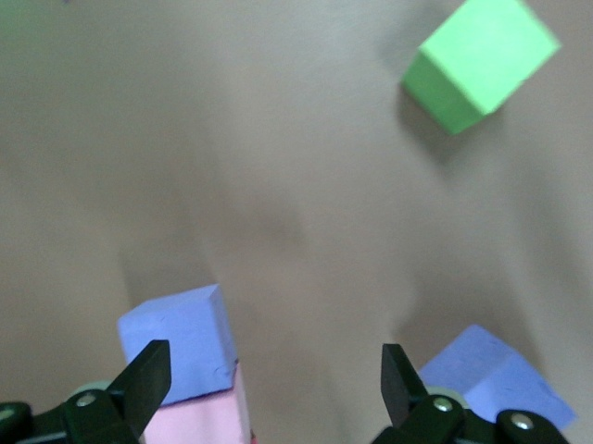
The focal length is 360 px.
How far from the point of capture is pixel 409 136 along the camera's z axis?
0.278m

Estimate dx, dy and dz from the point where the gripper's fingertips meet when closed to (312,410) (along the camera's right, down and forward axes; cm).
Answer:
(2.1, 8.7, 12.4)

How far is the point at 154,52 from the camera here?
0.283m

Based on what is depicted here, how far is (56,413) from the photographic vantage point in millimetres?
104

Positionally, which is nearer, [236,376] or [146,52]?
[236,376]

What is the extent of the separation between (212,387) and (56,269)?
0.171 metres

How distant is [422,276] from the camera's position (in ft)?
0.920

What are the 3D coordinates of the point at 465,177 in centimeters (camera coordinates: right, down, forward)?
(12.9, -3.8, 27.7)

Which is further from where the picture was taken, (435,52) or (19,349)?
(19,349)

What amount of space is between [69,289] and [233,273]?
137 mm

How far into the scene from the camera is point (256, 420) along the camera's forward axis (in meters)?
0.290

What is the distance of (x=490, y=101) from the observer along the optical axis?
0.712ft

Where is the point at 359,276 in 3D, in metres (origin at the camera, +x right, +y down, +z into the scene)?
(0.048, 0.039, 0.282)

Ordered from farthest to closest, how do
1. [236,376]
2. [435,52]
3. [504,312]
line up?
[504,312] > [236,376] > [435,52]

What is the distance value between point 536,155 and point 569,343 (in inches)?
5.86

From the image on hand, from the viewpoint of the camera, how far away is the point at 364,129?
27.9 centimetres

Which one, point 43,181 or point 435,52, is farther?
point 43,181

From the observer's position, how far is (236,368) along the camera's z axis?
26.7 centimetres

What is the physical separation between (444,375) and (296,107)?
8.95 inches

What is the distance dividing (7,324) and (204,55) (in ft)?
0.897

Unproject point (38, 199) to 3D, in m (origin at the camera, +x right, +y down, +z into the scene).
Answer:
(-0.213, -0.022, 0.290)

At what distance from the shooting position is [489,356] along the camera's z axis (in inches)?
9.46

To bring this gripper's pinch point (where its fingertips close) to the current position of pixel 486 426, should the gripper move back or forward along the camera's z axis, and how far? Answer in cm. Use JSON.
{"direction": "back", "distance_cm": 6.2}

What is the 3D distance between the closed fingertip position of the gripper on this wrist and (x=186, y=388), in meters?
0.097

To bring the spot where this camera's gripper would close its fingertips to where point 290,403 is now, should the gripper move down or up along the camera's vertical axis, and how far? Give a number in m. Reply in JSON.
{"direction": "down", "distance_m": 0.082}

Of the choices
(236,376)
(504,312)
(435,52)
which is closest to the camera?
(435,52)

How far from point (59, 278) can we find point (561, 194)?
40.5 cm
